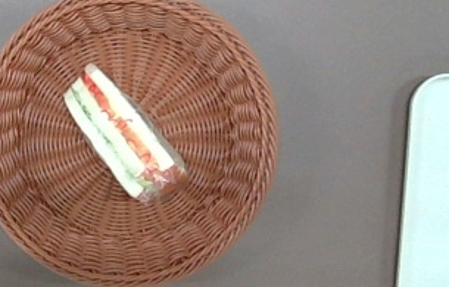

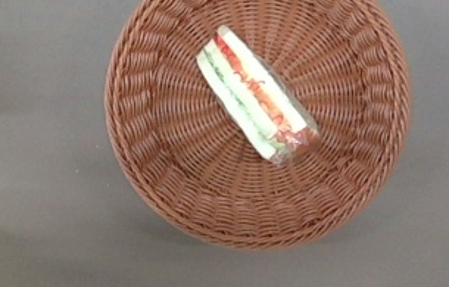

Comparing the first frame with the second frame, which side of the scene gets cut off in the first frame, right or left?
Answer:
left
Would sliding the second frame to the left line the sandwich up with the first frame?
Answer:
yes
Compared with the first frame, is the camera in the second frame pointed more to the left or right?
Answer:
left
